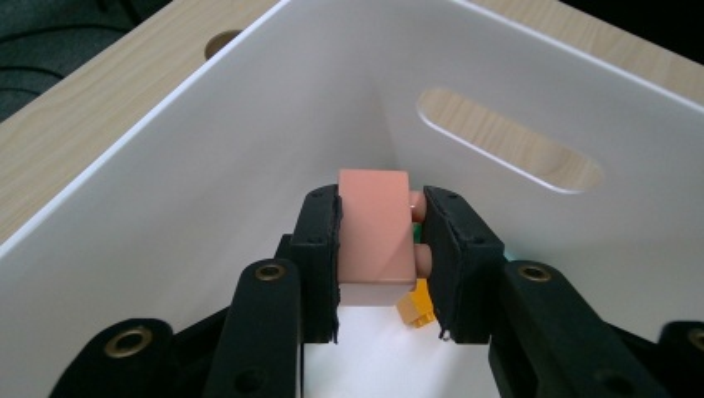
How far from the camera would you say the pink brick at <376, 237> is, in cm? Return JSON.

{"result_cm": 9.7}

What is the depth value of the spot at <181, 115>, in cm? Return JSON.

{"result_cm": 10.3}

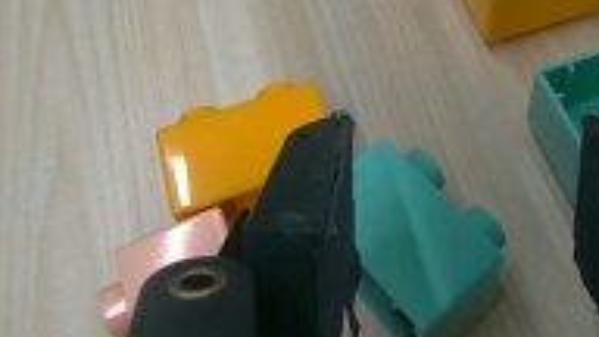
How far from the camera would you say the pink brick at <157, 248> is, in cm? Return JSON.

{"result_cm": 12.1}

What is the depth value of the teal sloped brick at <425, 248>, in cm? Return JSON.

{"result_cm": 11.3}

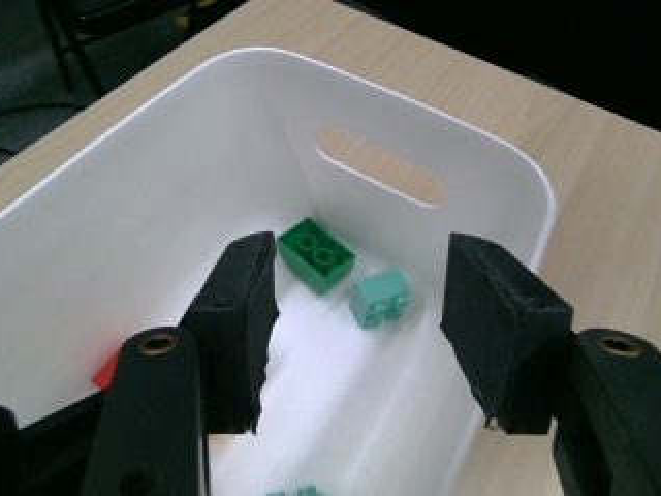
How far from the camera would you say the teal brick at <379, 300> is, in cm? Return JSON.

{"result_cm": 28.0}

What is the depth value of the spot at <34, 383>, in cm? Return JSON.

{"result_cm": 21.6}

